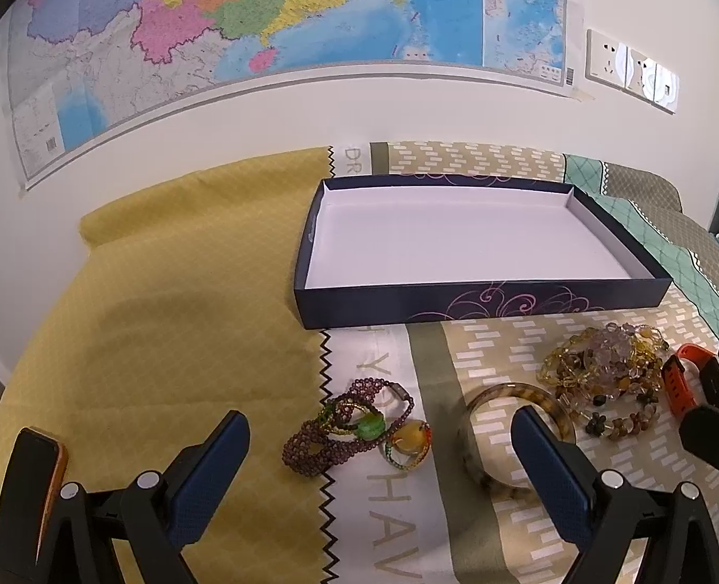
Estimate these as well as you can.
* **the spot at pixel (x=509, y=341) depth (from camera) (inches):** 7
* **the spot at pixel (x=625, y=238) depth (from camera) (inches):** 9
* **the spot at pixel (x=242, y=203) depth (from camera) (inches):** 15
